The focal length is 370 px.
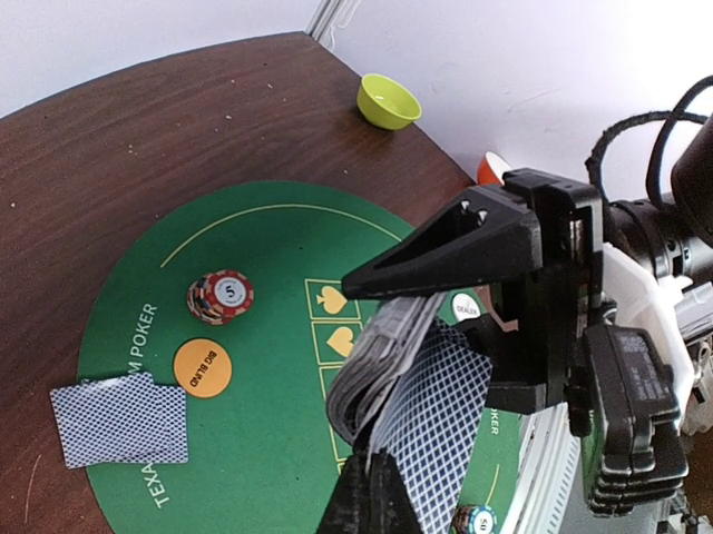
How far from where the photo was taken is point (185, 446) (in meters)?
0.24

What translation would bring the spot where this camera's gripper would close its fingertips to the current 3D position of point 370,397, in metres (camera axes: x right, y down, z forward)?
(0.000, -0.017, 0.014)

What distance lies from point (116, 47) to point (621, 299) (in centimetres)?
56.3

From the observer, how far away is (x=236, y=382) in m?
0.29

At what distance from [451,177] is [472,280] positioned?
0.54 meters

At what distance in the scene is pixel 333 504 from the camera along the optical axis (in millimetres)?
67

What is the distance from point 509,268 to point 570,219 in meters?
0.03

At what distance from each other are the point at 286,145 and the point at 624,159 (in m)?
0.57

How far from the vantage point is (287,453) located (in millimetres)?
284

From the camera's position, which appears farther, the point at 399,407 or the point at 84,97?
the point at 84,97

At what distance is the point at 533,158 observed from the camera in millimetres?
630

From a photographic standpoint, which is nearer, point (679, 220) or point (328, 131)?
point (679, 220)

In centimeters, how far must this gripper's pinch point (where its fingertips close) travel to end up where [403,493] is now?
2.5

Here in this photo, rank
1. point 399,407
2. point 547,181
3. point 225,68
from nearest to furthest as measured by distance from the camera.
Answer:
point 399,407 < point 547,181 < point 225,68

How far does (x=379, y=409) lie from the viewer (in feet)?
0.35

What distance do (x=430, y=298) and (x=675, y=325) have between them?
0.09 m

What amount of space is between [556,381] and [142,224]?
0.35 metres

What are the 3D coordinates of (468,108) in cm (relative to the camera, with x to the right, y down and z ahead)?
(19.1, -32.0, 64.0)

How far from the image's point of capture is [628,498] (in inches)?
2.59

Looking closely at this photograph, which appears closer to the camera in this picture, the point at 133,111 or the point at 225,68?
the point at 133,111

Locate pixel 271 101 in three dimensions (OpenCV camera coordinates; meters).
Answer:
(-0.137, -0.252, 0.484)

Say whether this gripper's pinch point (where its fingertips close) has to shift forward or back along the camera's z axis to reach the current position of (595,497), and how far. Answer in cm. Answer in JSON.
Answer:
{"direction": "back", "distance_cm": 2.3}

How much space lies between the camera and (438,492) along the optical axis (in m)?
0.10

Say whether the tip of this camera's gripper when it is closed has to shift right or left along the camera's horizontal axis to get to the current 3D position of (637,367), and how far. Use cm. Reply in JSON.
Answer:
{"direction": "right", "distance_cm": 7.1}

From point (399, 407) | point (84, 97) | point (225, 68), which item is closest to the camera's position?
point (399, 407)

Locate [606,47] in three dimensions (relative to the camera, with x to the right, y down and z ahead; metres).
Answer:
(0.394, -0.380, 0.449)

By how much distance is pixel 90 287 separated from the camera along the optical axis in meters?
0.26
